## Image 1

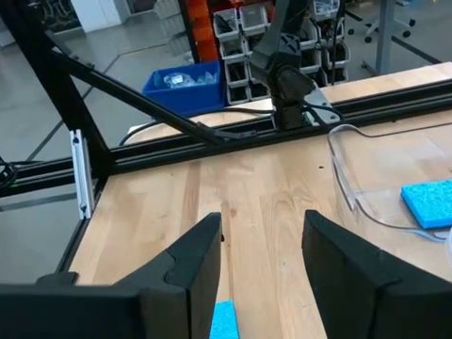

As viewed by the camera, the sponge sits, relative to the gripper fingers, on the right.
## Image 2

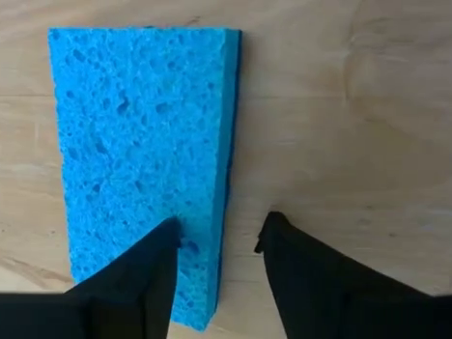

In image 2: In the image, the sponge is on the left.
